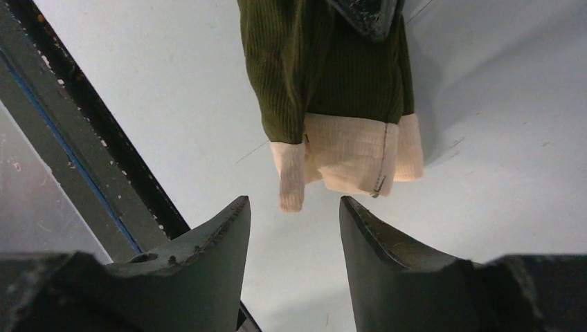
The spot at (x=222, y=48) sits 20.7 centimetres from the camera.
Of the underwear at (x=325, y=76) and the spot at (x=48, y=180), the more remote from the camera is the spot at (x=48, y=180).
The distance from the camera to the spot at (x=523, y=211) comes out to 15.7 centimetres.
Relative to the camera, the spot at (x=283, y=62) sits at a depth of 15.5 centimetres.
